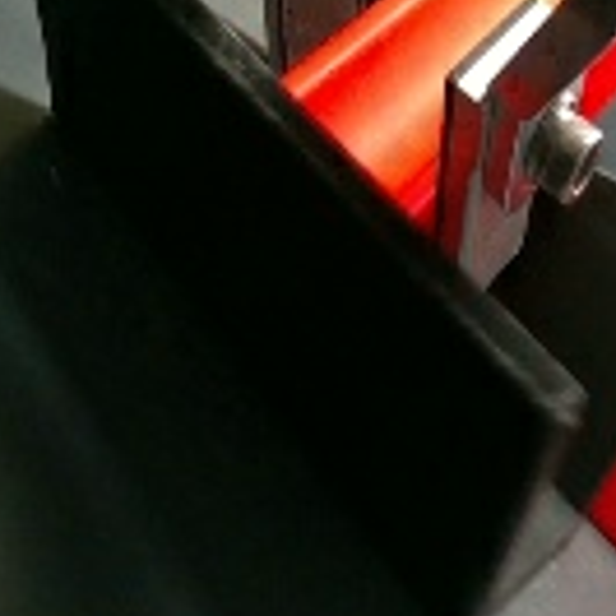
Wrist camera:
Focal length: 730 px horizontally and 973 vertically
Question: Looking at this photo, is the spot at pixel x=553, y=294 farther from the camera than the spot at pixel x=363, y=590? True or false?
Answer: True

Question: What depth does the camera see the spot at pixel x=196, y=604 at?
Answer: 0.083 meters

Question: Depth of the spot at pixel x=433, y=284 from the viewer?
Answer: 0.083 meters

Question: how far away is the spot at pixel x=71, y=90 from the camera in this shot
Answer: 0.146 meters

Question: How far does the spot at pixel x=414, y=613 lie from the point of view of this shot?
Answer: 0.108 meters

